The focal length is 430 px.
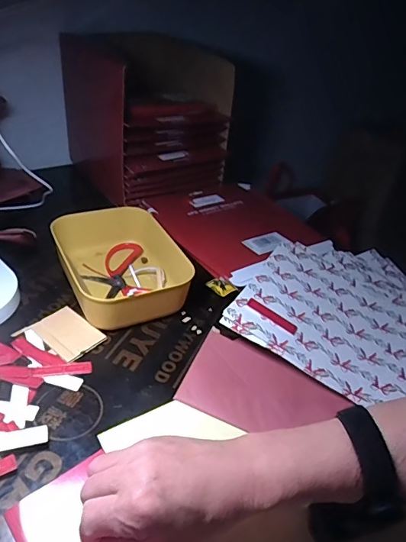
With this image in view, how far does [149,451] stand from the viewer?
0.300 meters

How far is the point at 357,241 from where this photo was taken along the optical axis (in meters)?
1.321

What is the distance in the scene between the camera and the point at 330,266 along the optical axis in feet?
1.848

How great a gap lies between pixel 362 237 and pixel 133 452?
1152mm

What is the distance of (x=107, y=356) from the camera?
464 mm

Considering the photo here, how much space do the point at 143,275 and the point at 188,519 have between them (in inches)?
13.76

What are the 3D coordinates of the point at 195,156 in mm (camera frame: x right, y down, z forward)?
(-14, -213, 798)

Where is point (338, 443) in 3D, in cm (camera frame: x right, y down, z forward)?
(9.4, 11.9, 29.6)

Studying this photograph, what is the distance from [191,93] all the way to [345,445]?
71.4 cm

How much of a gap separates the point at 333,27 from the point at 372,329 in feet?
2.885

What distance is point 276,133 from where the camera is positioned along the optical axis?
1274 millimetres

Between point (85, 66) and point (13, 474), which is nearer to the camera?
point (13, 474)

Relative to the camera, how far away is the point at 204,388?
1.434 feet

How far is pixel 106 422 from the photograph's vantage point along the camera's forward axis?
1.323 feet

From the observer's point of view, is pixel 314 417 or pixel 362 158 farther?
pixel 362 158

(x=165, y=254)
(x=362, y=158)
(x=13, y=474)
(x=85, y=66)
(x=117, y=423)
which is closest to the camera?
(x=13, y=474)

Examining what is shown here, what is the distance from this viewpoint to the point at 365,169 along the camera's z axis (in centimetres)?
114.2

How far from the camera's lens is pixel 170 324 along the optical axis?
518mm

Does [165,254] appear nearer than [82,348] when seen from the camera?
No

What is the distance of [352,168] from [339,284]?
74.2 centimetres

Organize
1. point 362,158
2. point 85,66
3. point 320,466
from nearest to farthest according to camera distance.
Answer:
1. point 320,466
2. point 85,66
3. point 362,158

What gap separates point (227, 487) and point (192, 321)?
253 mm

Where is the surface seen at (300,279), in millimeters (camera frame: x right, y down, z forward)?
(121, 11, 531)
